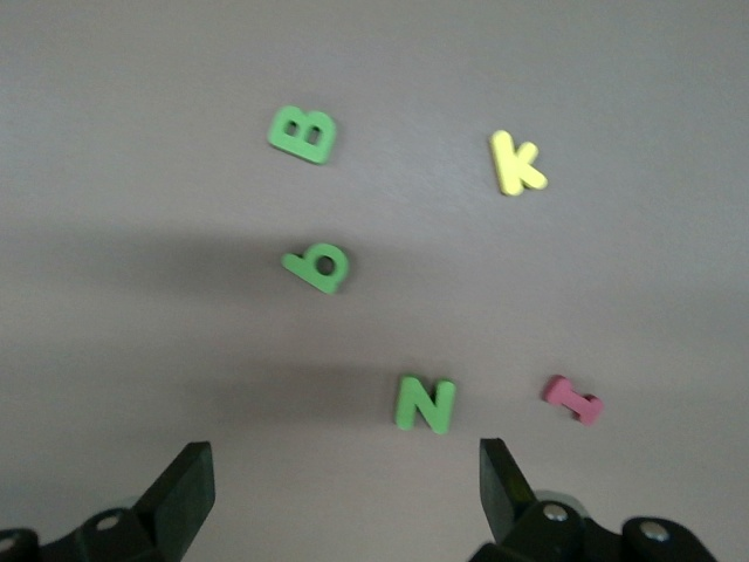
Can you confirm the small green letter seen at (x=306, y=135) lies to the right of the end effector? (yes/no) no
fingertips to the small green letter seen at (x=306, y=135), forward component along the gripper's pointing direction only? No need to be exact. It's 8 centimeters.
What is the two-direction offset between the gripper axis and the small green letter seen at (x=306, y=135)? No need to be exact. Go 2 centimeters left and 13 centimeters up.
